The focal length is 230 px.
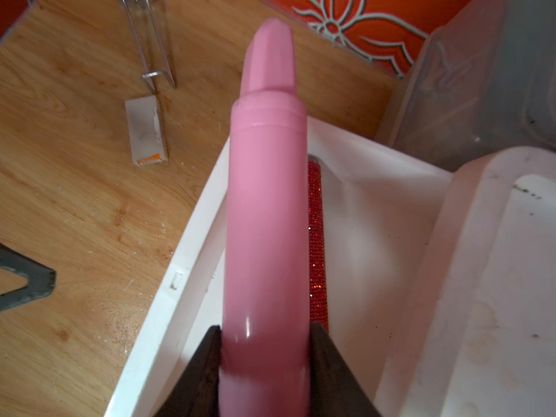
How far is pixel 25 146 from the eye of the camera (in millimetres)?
343

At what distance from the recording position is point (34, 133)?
347 millimetres

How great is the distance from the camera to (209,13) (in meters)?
0.40

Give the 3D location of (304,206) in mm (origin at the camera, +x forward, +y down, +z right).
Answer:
(86, -1, 10)

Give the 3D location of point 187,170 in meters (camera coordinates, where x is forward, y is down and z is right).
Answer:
(0.364, -0.056, -0.145)

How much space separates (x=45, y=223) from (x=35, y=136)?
13.3 centimetres

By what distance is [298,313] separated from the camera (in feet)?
0.25

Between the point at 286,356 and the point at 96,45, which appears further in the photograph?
the point at 96,45

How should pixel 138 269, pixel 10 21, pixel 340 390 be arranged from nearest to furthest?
pixel 340 390
pixel 138 269
pixel 10 21

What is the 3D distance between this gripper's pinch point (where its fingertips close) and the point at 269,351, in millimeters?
25

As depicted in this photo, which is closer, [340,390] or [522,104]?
[340,390]

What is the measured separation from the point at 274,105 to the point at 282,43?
3.1 cm

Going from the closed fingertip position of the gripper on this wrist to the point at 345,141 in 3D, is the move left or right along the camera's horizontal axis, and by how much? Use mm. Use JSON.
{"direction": "right", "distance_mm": 47}

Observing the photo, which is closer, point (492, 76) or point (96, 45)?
point (492, 76)

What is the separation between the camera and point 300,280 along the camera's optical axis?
0.260ft

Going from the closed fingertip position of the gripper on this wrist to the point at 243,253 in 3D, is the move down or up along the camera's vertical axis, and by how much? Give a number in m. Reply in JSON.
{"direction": "up", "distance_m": 0.035}

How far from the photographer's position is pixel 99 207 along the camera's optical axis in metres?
0.34

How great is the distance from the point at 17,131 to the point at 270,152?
495 millimetres

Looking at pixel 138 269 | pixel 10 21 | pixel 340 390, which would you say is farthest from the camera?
pixel 10 21

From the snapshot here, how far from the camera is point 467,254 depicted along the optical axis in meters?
0.12

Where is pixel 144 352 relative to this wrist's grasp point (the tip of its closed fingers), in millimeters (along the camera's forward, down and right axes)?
(29, 24, -69)

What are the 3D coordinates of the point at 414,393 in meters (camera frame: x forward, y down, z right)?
(0.110, 0.078, 0.061)

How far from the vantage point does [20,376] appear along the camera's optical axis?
303 millimetres

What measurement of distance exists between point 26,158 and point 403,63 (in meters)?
0.63

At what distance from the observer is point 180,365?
0.18 metres

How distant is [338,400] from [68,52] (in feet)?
1.83

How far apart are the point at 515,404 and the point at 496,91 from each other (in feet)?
0.61
